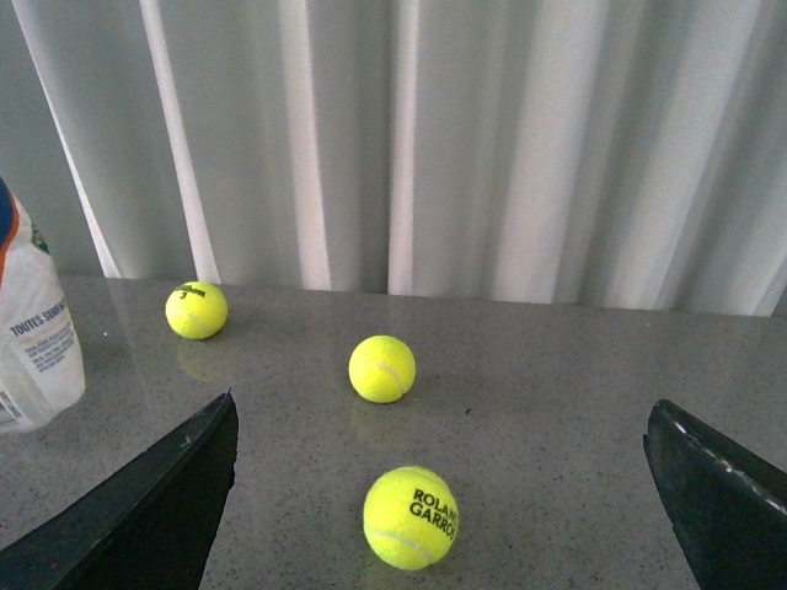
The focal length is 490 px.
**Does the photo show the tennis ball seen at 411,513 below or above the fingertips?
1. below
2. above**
1

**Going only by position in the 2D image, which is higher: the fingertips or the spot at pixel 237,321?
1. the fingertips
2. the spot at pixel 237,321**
2

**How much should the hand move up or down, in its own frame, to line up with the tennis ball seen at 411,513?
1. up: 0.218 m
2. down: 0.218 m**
2

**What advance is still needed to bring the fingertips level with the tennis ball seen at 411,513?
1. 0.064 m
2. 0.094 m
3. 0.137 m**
3

